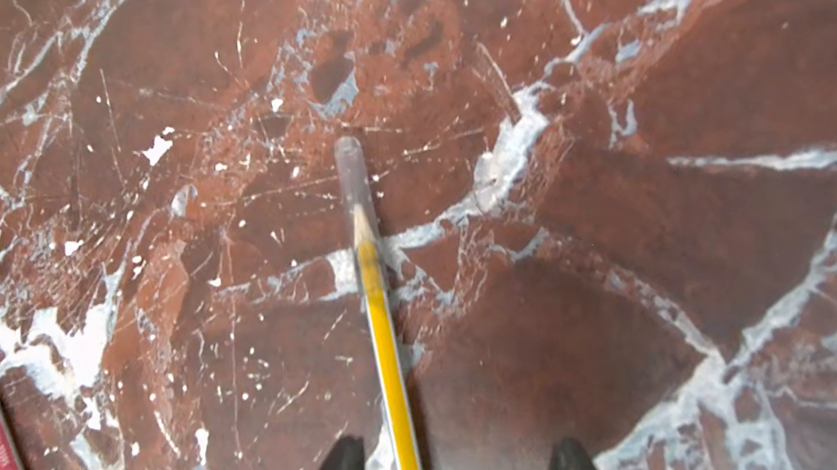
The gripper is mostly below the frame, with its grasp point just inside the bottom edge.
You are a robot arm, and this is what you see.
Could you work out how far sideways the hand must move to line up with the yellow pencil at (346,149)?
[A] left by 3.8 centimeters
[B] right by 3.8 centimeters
A
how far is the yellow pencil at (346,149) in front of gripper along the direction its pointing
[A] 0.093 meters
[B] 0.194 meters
A
